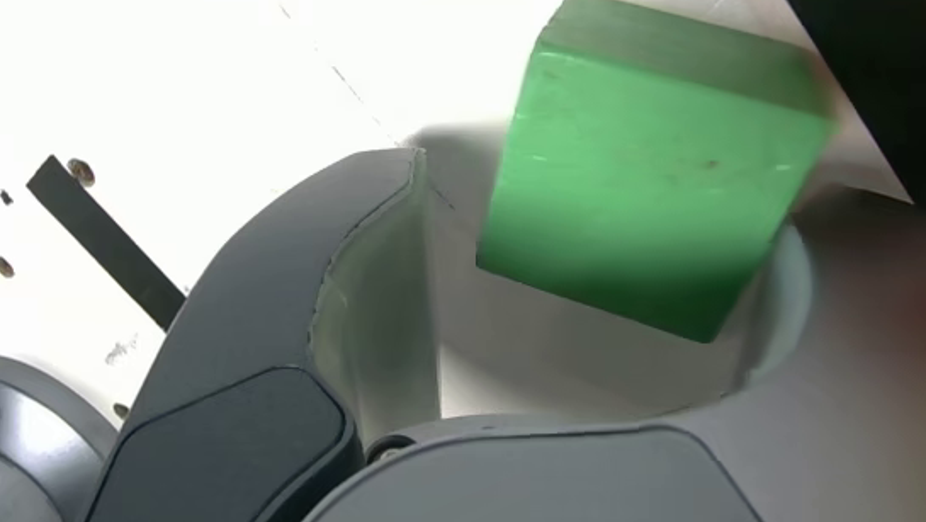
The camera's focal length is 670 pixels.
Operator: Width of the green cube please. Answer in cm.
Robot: 4.1
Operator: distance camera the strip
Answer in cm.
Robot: 20.2
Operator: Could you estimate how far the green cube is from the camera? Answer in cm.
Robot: 9.6
